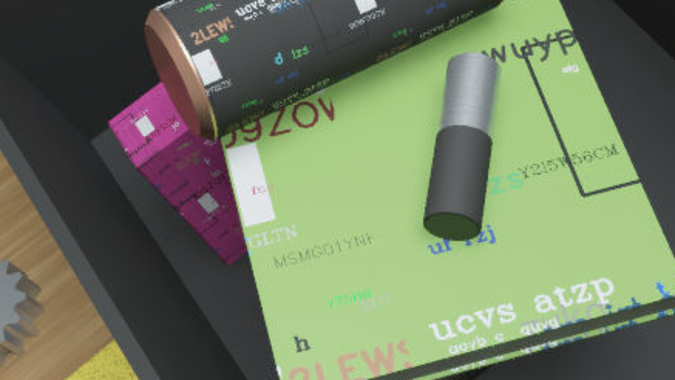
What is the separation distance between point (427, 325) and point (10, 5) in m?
0.271

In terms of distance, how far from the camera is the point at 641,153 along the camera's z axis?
623mm

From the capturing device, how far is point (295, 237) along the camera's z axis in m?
0.507

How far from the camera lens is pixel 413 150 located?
523 mm

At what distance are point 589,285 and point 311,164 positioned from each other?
0.114m

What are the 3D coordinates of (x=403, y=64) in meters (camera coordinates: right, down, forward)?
(0.026, -0.050, 0.545)

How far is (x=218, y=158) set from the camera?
2.025 ft

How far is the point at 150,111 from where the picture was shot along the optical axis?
0.616 metres

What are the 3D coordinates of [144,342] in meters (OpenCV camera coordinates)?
(-0.066, 0.052, 0.480)

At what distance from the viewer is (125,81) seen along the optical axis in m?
0.712

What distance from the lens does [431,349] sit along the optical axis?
0.477m

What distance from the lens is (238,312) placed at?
0.655 meters

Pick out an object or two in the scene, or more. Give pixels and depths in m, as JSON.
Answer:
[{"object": "battery", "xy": [462, 147], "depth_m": 0.495}, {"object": "can", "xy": [328, 8], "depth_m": 0.498}]
